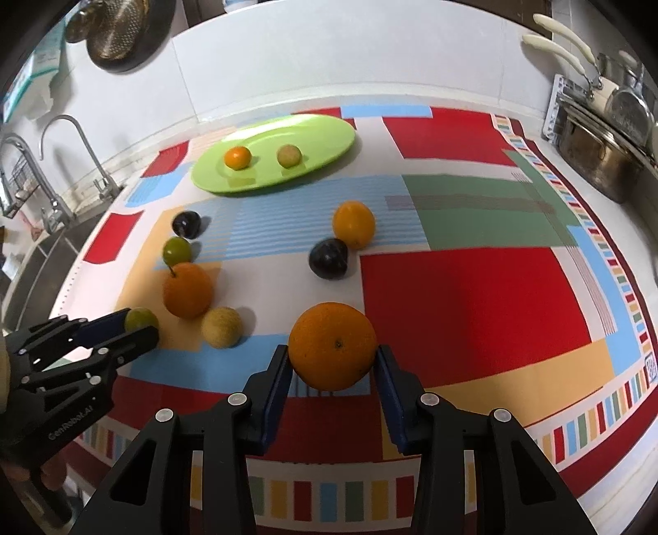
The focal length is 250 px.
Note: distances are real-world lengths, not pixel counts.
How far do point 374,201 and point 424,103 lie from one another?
28.9cm

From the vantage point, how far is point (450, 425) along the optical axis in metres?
0.060

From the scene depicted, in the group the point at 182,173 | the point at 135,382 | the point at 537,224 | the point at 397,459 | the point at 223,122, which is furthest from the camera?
the point at 223,122

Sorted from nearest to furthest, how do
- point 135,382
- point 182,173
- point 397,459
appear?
point 397,459
point 135,382
point 182,173

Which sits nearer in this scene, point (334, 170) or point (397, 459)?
point (397, 459)

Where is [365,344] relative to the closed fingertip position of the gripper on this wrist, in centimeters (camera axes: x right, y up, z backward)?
(1.2, 1.2, 2.9)

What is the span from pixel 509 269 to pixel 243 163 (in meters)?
0.298

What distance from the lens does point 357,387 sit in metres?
0.131

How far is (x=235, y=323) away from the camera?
0.143 metres

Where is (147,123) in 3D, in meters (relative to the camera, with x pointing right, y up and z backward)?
(-0.383, 0.329, -0.338)

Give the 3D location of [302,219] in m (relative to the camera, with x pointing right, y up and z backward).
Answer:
(-0.026, 0.055, -0.213)

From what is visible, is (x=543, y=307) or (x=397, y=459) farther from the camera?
(x=543, y=307)

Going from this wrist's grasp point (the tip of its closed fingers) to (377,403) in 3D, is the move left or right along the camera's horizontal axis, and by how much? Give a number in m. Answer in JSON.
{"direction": "right", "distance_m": 0.023}

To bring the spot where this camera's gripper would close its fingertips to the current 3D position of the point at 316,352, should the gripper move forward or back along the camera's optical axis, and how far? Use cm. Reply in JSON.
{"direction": "back", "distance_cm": 3.2}

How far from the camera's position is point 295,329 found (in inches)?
4.22

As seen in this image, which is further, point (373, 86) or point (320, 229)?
point (373, 86)

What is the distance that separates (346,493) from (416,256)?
16.1 centimetres

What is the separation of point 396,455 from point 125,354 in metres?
0.165

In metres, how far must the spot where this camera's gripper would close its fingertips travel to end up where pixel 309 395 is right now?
0.029

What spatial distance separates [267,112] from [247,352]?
404mm

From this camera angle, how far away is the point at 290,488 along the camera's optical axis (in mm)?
100

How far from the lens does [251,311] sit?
16.6 centimetres

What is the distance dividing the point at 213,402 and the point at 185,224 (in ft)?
0.529

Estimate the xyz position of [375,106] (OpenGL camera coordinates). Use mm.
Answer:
(71, 297, -346)

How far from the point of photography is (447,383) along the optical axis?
125mm

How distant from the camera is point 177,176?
31.7cm

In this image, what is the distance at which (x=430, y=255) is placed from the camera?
178 millimetres
